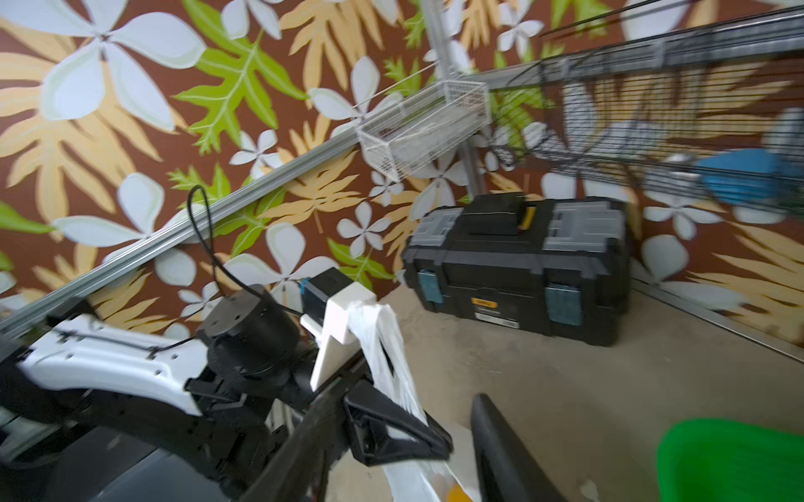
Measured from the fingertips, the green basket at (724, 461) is 0.432 metres away.
